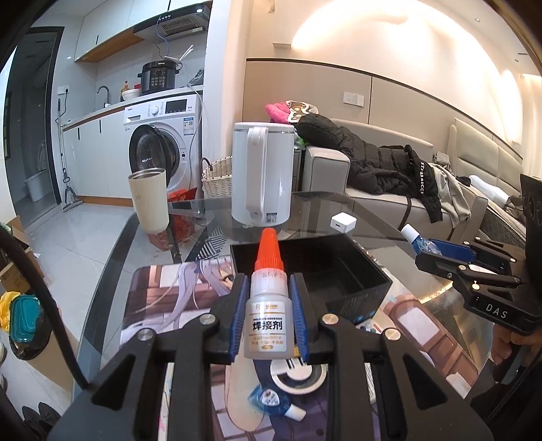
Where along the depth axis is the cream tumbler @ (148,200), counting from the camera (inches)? 14.3
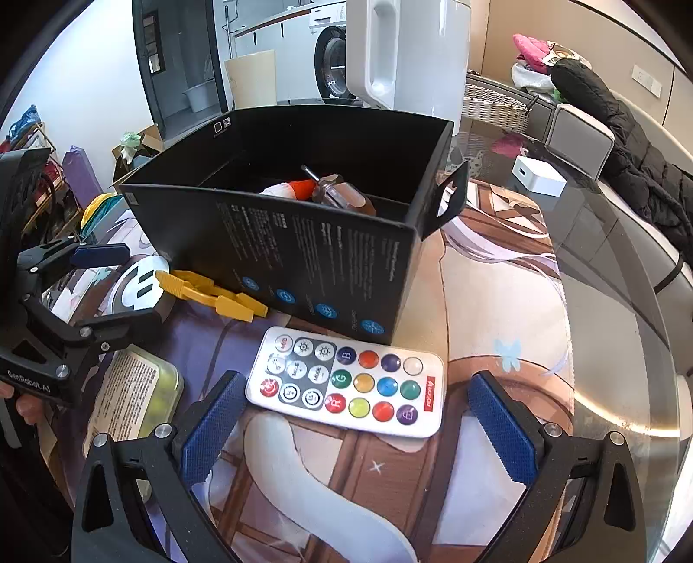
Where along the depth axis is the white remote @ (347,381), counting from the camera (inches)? 4.3
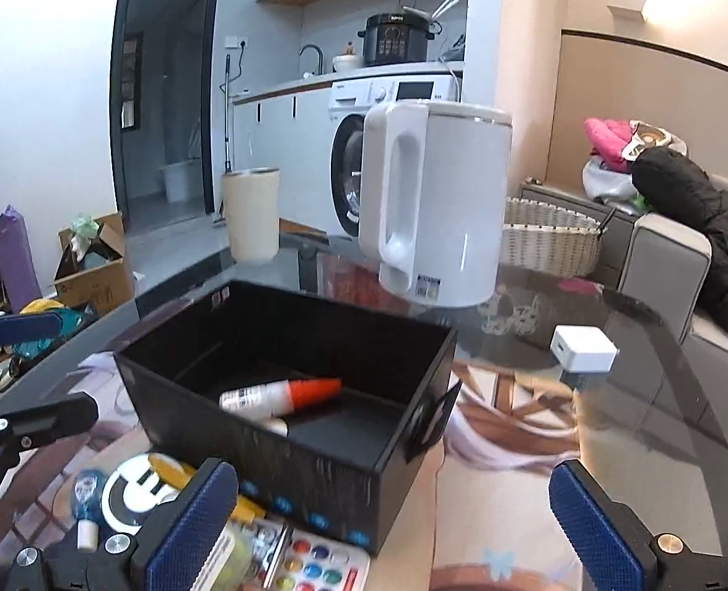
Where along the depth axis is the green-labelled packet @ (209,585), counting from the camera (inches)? 4.3
